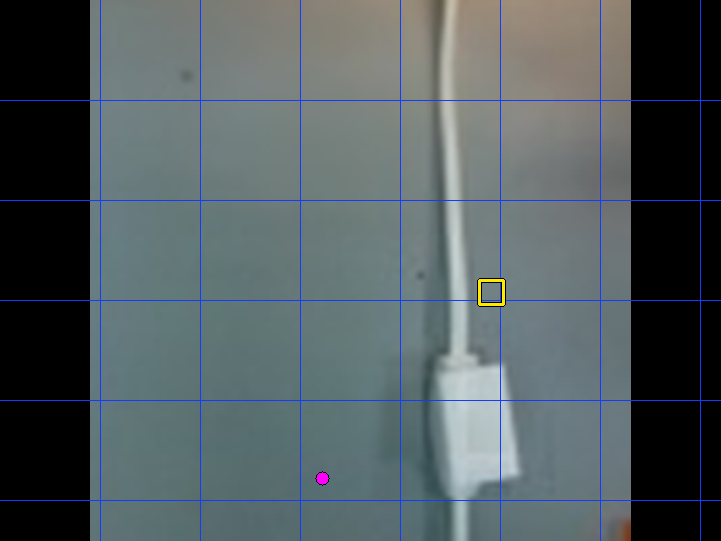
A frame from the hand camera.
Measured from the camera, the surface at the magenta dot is 33.8 cm away.
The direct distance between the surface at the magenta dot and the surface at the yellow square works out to 10.5 cm.
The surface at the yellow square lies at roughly 35.9 cm from the camera.
